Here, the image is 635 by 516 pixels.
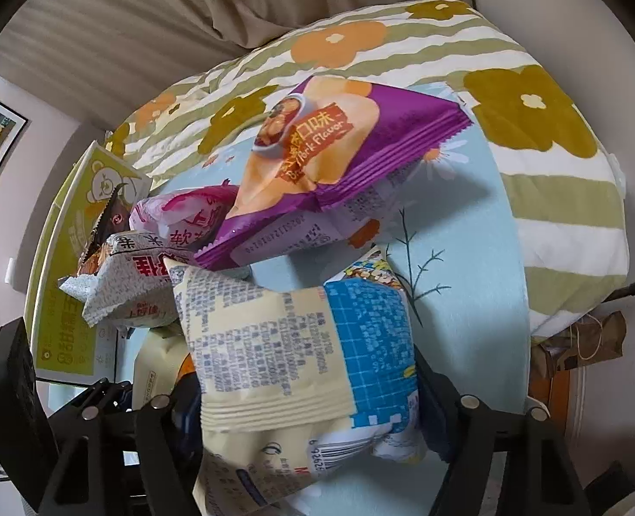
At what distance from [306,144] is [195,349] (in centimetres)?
9.0

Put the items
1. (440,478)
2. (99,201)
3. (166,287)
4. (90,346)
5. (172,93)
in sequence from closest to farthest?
(440,478), (166,287), (90,346), (99,201), (172,93)

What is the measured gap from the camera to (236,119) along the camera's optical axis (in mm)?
596

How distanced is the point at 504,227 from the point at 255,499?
6.65 inches

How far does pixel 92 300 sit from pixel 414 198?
19.0 cm

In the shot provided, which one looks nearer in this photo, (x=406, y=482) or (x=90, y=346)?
(x=406, y=482)

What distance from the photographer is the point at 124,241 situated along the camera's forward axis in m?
0.120

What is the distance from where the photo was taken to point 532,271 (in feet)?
0.901

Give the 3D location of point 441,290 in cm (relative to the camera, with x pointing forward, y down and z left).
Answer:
(12.4, 1.5, -6.3)

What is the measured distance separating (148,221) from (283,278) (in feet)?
0.355

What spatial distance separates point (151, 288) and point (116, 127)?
1.780 m

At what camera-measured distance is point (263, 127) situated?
11.7 centimetres

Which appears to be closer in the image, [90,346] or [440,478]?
[440,478]

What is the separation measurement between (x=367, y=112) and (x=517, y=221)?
0.314m

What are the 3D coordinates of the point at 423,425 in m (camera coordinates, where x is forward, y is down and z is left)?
(0.073, 0.058, -0.038)

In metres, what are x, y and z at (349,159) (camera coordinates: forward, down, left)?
(0.100, -0.039, -0.013)

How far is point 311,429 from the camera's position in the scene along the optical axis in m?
0.065

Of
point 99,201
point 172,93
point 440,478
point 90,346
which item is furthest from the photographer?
point 172,93

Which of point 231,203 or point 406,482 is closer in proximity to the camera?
point 406,482

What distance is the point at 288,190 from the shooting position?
0.111 meters

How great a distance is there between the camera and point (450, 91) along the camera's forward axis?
6.64 inches

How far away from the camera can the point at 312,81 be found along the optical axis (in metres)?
0.107

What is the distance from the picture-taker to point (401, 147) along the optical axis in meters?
0.092
